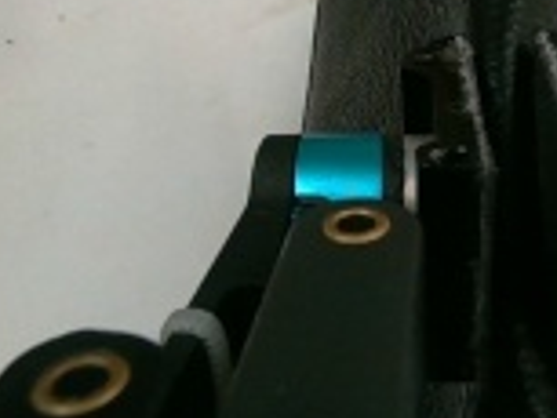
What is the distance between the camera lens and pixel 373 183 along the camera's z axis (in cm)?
9.3

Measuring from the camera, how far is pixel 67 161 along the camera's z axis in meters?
0.28

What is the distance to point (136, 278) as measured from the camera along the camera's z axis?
0.790 ft

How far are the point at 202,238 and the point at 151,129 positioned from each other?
0.05 m

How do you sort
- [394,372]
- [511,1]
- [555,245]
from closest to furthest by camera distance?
[394,372] → [555,245] → [511,1]

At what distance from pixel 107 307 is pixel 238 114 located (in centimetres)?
7.8

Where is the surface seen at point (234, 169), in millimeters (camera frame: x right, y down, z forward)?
(-13, -13, 258)

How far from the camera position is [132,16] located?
0.32 metres

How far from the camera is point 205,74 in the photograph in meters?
0.29

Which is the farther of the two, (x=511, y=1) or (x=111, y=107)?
(x=111, y=107)

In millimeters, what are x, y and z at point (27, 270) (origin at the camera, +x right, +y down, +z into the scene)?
(-71, 17, 252)

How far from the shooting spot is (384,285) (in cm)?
6.8

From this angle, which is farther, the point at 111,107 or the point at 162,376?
the point at 111,107

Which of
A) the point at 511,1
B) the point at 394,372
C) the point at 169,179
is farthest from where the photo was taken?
the point at 169,179

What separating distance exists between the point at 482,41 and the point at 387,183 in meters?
0.04

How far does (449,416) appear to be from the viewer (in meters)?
0.10

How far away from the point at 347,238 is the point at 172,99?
8.58 inches

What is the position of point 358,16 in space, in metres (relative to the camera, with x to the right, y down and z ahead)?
(0.019, -0.045, 0.183)

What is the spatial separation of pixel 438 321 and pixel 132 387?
43mm

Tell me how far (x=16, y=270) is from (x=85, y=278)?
0.073 feet

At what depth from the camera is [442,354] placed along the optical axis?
9.5 cm

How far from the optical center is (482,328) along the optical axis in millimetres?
94

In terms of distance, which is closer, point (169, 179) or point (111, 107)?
point (169, 179)
